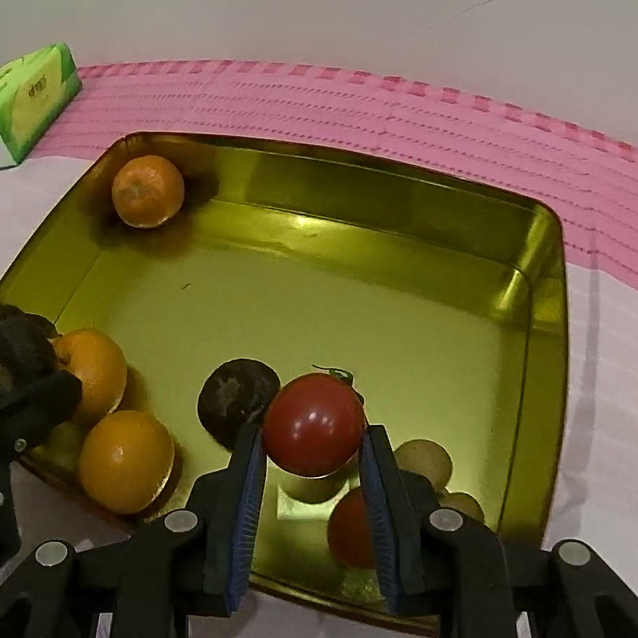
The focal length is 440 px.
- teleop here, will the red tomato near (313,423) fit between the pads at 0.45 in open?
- No
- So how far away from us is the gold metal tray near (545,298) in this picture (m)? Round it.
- Around 0.17 m.
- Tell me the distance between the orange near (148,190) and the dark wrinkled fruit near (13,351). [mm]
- That's roughly 123 mm.
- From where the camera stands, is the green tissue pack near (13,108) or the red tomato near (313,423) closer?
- The red tomato, it seems.
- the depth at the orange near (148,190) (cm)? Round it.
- Around 22 cm.
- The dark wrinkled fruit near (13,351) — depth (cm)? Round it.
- About 13 cm.
